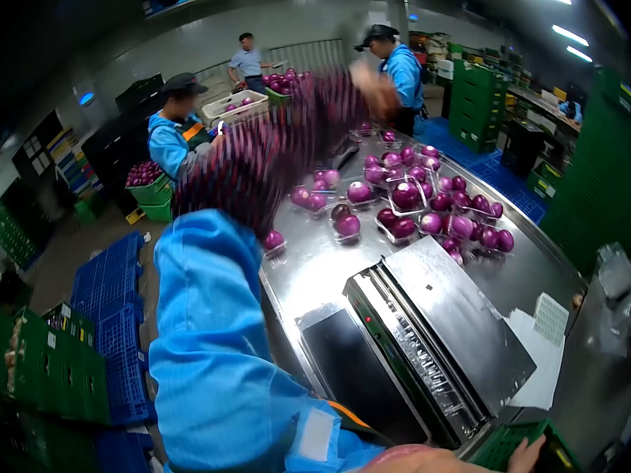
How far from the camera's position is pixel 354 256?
86.9 centimetres

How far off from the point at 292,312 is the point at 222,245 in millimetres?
561

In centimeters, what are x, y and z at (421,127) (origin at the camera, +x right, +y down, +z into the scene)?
(73.6, -76.1, 144.8)

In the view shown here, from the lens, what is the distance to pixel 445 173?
3.699 feet

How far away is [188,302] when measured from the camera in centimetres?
16.3

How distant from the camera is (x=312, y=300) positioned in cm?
73.5

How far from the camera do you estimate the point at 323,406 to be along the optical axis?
16.1 centimetres

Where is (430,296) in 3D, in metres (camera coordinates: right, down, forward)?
(0.280, 0.143, 0.528)

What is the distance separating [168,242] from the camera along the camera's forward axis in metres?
0.18

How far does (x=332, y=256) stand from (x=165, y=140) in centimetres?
104.3

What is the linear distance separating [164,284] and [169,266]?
16 millimetres

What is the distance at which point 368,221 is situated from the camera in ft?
3.20

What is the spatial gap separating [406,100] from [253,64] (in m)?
3.40

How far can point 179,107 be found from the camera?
3.493 feet

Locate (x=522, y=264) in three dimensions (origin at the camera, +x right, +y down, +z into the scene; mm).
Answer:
(792, 100, 666)

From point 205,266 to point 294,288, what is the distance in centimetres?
62.2

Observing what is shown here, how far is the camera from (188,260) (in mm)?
176
